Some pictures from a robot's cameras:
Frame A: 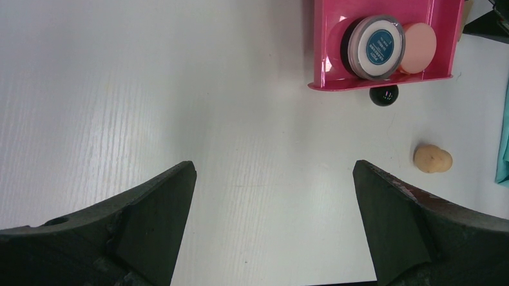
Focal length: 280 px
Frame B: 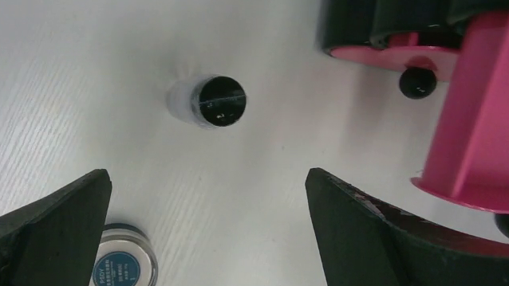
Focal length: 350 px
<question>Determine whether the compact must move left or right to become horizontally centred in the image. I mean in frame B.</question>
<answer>Right.</answer>
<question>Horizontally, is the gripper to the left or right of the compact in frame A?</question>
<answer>Left.</answer>
